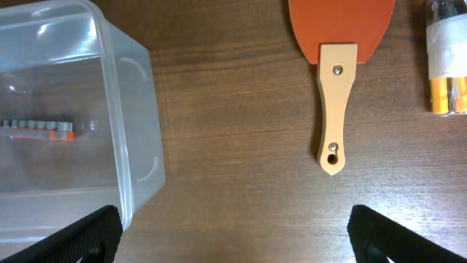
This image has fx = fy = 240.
How far from the camera would you say the container @ [76, 80] is? Measure in centimeters.

About 28.9 centimeters

For a straight-on approach to the container @ [76, 80], what lateral and vertical repositioning does the gripper need first? Measure in centimeters.

19.1 centimeters left, then 0.7 centimeters up

